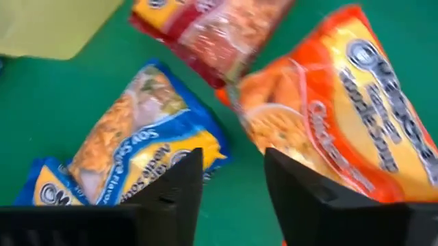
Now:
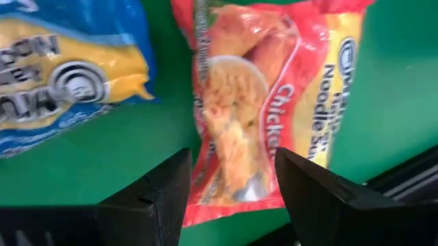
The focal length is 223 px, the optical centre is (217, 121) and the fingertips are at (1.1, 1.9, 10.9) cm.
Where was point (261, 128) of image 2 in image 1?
[315, 145]
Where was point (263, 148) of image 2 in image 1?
[328, 162]
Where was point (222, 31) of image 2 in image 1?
[247, 96]
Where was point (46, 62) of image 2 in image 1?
[167, 158]
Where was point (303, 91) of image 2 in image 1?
[333, 102]
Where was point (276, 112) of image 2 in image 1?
[322, 127]
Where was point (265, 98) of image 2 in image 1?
[303, 121]
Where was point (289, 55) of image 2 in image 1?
[299, 82]
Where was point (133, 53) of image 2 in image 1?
[204, 134]
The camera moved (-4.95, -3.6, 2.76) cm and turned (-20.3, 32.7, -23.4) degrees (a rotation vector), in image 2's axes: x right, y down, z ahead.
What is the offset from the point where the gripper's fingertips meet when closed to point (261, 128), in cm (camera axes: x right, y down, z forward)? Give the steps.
In image 1: (315, 145)
Lens distortion: small
Corrected for the turn = (315, 145) rotated by (20.3, -32.7, 23.4) degrees = (184, 75)
Disparity in x = 184 - 261 = -77 px
Pixels from centre = 184 - 217 = -33 px
Depth = (focal length * move right - pixels from centre * move ahead) / disparity = (223 * (-4.95) - (-33) * 2.76) / (-77) = (-1103.85 - (-91.08)) / (-77) = -1012.77 / (-77) = 13.2 cm
Right of the camera = (x - centre x) * depth / focal length = (261 - 217) * 13.2 / 223 = 2.6 cm
Down from the camera = (y - centre y) * depth / focal length = (128 - 121) * 13.2 / 223 = 0.4 cm
From the fingertips = (right, down, depth) - fingertips = (2.6, 0.4, 13.2) - (1.1, 1.9, 10.9) = (1.5, -1.5, 2.3) cm
Between the fingers? no
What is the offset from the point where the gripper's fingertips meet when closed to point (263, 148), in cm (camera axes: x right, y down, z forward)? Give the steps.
In image 1: (328, 162)
Lens distortion: small
Corrected for the turn = (328, 162) rotated by (20.3, -32.7, 23.4) degrees = (187, 94)
Disparity in x = 187 - 263 = -76 px
Pixels from centre = 187 - 217 = -30 px
Depth = (focal length * move right - pixels from centre * move ahead) / disparity = (223 * (-4.95) - (-30) * 2.76) / (-76) = (-1103.85 - (-82.8)) / (-76) = -1021.05 / (-76) = 13.4 cm
Right of the camera = (x - centre x) * depth / focal length = (263 - 217) * 13.4 / 223 = 2.8 cm
Down from the camera = (y - centre y) * depth / focal length = (148 - 121) * 13.4 / 223 = 1.6 cm
From the fingertips = (right, down, depth) - fingertips = (2.8, 1.6, 13.4) - (1.1, 1.9, 10.9) = (1.7, -0.3, 2.5) cm
Between the fingers? no
